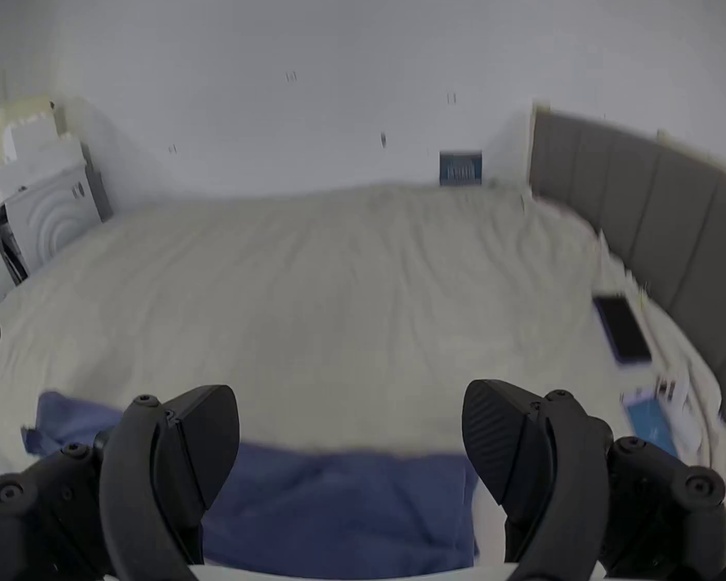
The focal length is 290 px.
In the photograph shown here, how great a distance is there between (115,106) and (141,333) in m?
1.373

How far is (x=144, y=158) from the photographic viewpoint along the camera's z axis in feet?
3.630

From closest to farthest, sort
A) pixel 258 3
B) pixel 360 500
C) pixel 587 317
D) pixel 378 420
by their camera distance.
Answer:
pixel 360 500 → pixel 378 420 → pixel 587 317 → pixel 258 3

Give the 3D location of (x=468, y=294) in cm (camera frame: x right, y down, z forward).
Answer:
(19.7, 1.1, 52.9)

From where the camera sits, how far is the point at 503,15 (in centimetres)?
68.2

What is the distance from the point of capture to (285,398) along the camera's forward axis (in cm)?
39.0

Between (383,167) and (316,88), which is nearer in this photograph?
(316,88)

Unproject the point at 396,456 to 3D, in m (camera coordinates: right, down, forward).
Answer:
(0.040, 0.199, 0.318)

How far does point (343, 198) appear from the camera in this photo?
1010mm

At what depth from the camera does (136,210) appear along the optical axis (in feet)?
3.847

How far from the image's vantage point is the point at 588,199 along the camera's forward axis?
23.90 inches

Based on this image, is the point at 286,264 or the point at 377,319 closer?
the point at 377,319

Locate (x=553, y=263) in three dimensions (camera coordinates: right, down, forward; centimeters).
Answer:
(42.1, -4.8, 56.1)

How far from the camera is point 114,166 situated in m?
1.130

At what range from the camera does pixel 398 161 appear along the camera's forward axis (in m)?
1.089

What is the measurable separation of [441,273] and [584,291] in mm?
302

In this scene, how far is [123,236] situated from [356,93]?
1.081 metres

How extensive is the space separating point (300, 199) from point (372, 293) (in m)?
0.641

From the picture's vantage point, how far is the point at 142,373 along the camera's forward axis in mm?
408

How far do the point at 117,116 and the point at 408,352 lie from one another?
5.653ft

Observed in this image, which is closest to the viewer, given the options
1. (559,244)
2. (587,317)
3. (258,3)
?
(587,317)

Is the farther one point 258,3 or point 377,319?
point 258,3

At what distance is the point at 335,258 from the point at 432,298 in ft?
0.819
